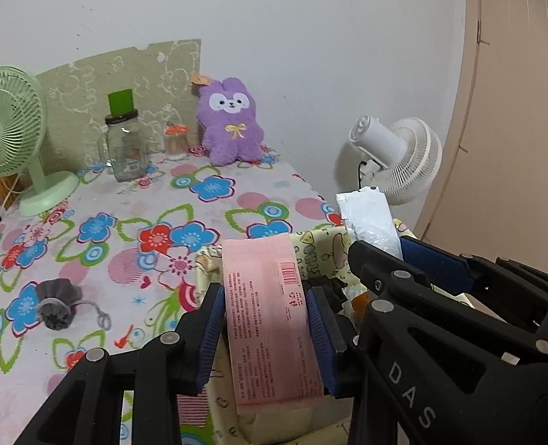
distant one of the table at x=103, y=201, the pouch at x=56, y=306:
table
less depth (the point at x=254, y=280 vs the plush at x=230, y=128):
point at x=254, y=280
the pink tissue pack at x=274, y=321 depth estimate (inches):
4.3
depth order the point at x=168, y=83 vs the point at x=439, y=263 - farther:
point at x=168, y=83
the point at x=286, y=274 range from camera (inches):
4.9
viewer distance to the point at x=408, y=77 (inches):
28.7
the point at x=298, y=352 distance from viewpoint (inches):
4.0
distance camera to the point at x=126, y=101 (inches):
15.3
